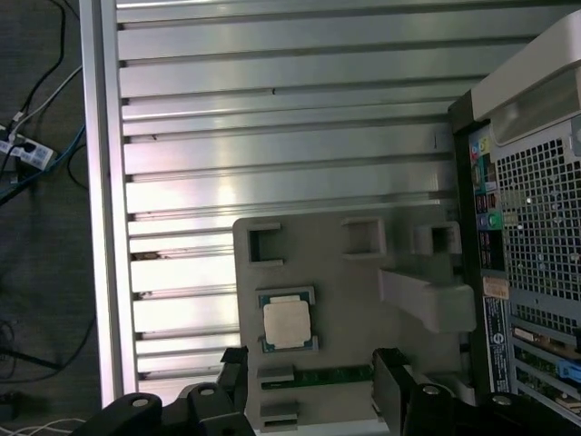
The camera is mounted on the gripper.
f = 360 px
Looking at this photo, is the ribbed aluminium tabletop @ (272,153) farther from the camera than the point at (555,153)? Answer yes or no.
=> yes
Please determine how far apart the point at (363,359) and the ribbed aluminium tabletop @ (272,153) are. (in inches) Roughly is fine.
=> Approximately 9 in.
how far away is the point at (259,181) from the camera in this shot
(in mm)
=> 365 mm.
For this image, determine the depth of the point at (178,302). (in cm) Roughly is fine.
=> Its depth is about 36 cm.
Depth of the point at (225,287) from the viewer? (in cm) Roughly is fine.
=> The point at (225,287) sits about 36 cm away.
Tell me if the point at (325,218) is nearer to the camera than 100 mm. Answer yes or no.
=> no
